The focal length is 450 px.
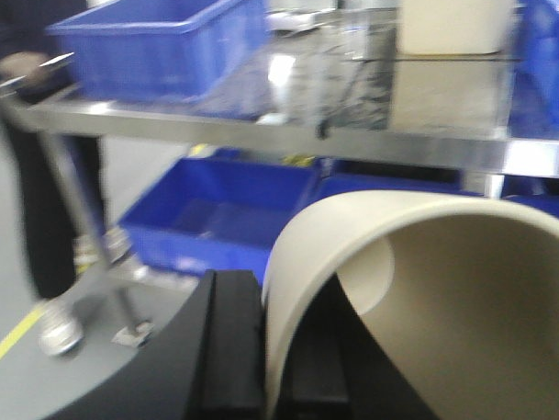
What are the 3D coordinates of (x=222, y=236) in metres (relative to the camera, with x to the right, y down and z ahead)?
(-0.167, 0.078, 1.336)

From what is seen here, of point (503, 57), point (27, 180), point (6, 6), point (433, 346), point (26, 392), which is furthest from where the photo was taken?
point (26, 392)

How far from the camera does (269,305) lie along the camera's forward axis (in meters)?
0.11

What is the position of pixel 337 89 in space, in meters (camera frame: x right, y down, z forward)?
(0.119, -0.247, 0.920)

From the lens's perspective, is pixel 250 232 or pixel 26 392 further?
pixel 26 392

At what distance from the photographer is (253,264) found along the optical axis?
108.3cm

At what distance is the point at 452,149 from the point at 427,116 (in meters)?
0.11

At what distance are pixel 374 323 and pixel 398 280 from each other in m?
0.02

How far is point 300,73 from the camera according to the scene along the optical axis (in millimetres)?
1009

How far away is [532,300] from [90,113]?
3.123 ft

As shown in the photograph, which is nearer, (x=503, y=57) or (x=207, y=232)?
(x=503, y=57)

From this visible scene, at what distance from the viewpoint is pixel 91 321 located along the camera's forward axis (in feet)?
5.54

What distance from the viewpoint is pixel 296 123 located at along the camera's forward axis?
0.78 m

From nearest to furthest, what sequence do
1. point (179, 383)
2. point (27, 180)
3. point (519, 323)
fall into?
1. point (179, 383)
2. point (519, 323)
3. point (27, 180)

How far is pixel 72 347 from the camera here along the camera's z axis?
62.72 inches

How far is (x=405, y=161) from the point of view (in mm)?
731

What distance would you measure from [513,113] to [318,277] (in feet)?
2.60

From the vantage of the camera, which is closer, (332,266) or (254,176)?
(332,266)

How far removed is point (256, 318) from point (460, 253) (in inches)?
3.12

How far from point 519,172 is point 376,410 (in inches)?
26.43

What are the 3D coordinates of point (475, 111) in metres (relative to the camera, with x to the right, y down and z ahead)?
(0.335, -0.168, 0.780)

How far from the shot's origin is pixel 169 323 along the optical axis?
94mm

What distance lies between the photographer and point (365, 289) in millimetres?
185
